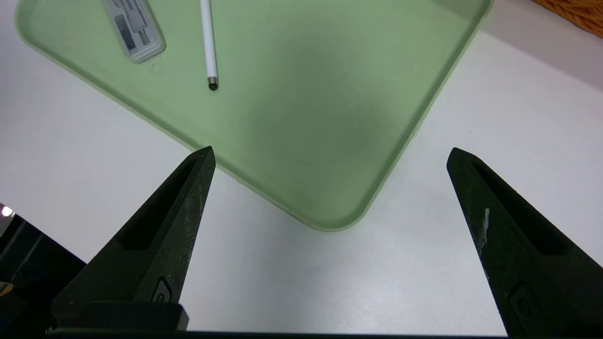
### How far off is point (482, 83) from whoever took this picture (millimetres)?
The photo places point (482, 83) at a depth of 261 mm.

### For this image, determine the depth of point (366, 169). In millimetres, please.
The depth of point (366, 169) is 262 mm.

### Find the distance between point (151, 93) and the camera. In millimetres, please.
Relative to the camera, point (151, 93) sits at a depth of 283 mm.

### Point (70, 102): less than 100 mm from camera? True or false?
false

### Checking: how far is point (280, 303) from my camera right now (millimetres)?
Point (280, 303) has a depth from the camera of 261 mm.

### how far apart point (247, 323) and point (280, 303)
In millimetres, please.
From point (247, 323) to point (280, 303) it is 33 mm.

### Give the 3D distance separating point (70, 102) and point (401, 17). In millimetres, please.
The vector from point (70, 102) to point (401, 17) has a length of 319 mm.

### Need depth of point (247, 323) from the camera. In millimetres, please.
The camera's distance to point (247, 323) comes out to 262 mm.

